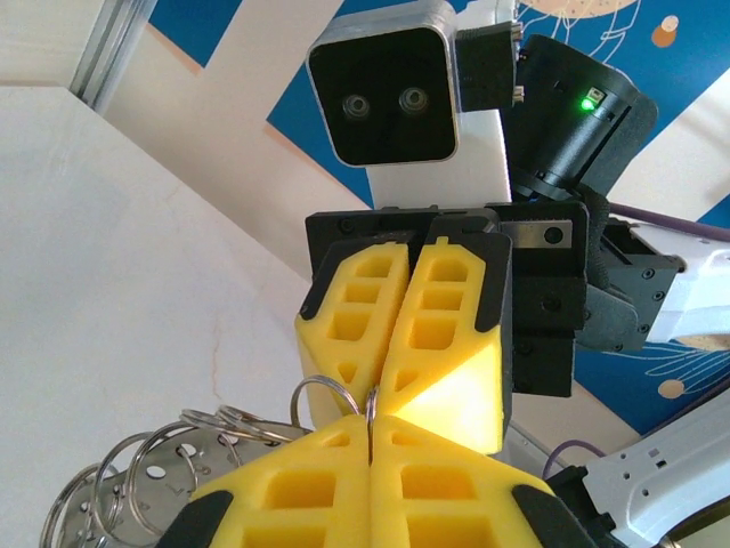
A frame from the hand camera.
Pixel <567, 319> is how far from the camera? approximately 0.152 meters
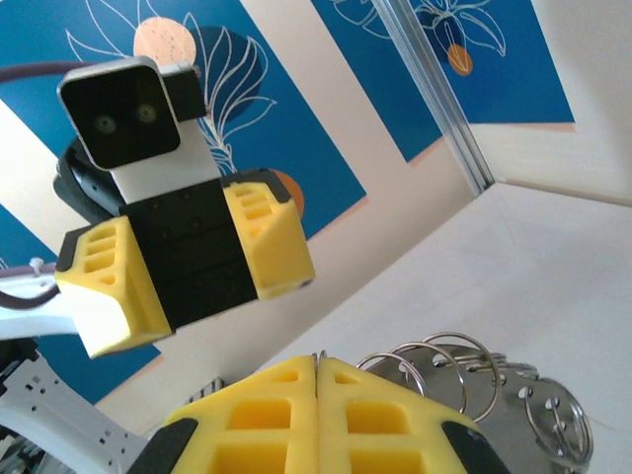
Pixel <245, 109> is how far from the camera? approximately 0.708 meters
